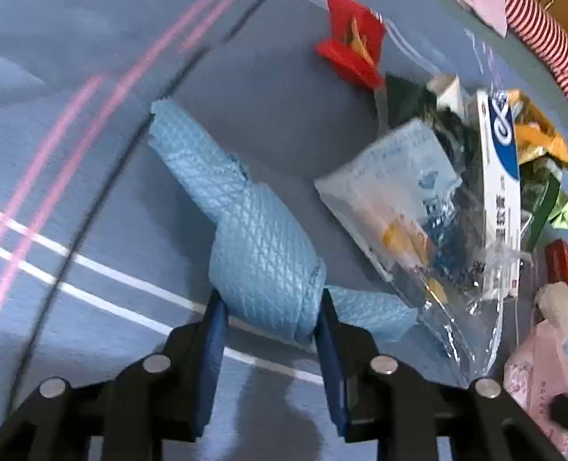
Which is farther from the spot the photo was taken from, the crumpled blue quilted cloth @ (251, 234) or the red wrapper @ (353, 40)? red wrapper
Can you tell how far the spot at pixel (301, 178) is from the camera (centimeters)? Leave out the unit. 18.6
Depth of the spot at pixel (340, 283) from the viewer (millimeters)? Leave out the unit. 171
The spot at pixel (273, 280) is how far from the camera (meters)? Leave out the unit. 0.105
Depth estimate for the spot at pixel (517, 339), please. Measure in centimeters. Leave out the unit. 21.6
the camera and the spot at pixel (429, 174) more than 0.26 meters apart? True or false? false
